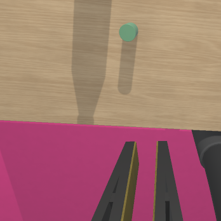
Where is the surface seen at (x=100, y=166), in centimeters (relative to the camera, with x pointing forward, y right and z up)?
(175.1, -6.1, -45.0)

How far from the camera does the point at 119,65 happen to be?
41.1 centimetres

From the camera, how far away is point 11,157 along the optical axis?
1861mm

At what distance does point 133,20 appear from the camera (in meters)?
0.369

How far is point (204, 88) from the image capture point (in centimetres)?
39.1

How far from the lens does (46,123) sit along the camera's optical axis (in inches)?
65.21

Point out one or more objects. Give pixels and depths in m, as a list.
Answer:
- cylinder (128, 31): 0.336 m

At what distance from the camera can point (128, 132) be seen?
5.105ft

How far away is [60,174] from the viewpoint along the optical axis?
1863 millimetres

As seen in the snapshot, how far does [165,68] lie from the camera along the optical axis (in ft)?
1.288
